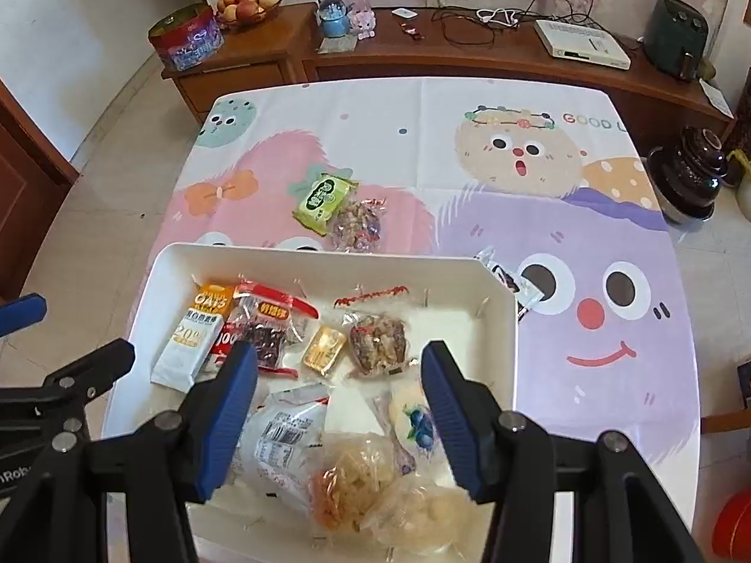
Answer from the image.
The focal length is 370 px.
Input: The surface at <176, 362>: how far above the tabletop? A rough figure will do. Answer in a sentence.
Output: Relative to the tabletop, the height of the surface at <176, 362> is 5 cm.
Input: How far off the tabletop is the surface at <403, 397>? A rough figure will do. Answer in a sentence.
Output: Relative to the tabletop, the height of the surface at <403, 397> is 4 cm.
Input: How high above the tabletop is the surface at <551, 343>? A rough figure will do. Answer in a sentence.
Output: The surface at <551, 343> is 0 cm above the tabletop.
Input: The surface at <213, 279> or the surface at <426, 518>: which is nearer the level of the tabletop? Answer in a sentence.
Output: The one that's lower is the surface at <213, 279>.
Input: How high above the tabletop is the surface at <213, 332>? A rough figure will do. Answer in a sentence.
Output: Relative to the tabletop, the height of the surface at <213, 332> is 4 cm.
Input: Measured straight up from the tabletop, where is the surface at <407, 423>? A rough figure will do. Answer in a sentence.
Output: Measured up from the tabletop, the surface at <407, 423> is at 3 cm.
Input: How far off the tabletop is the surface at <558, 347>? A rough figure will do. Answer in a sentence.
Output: Measured up from the tabletop, the surface at <558, 347> is at 0 cm.
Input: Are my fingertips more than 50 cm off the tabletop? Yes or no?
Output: No
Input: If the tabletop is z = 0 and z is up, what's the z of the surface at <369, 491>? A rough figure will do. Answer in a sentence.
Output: The surface at <369, 491> is 4 cm above the tabletop.
